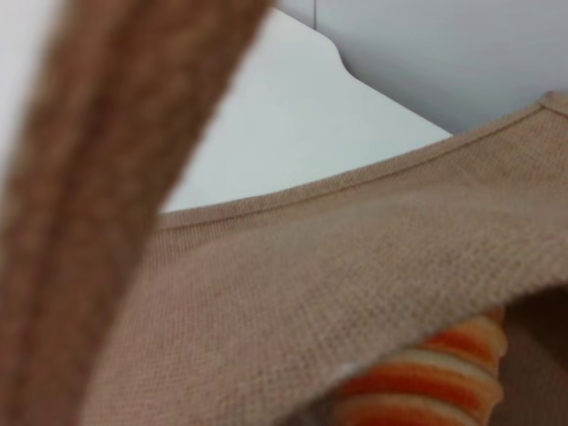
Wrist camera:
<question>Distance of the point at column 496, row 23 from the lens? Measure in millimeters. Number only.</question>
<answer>342</answer>
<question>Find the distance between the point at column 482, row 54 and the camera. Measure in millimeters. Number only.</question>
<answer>363</answer>
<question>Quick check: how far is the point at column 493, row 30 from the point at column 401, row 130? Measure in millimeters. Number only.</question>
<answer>88</answer>
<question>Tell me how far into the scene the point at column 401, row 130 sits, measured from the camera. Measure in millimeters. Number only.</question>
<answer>394</answer>
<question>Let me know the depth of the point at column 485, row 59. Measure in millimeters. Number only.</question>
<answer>363</answer>
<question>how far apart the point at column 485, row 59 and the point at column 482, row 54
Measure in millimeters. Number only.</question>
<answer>3</answer>
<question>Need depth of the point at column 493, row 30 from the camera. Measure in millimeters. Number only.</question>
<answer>346</answer>
